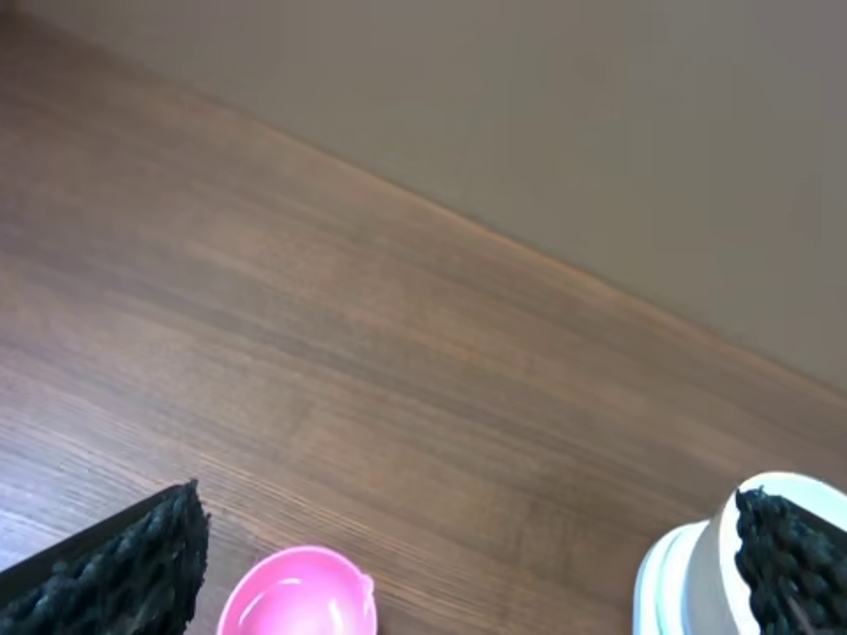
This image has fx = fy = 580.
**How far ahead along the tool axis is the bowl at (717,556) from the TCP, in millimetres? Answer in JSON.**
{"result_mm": 142}

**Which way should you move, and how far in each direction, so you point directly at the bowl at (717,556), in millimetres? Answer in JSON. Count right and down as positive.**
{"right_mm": 122, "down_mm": 170}

